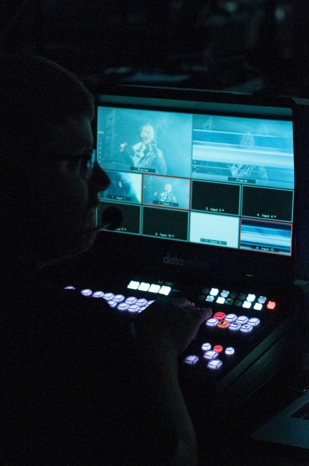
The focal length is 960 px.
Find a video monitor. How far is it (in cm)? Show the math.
Position in the image: (199, 172)
Edge pixels: (97, 139), (293, 200)
Size in the image = √((293 - 97)² + (200 - 139)²) = 205 px
True size ≈ 33.0 cm
Depth = focal length × true size / size in the image = 960 × 33.0 / 205 = 154.5 cm
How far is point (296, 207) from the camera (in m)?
1.45
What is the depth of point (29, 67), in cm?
113.8
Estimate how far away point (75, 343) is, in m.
1.14
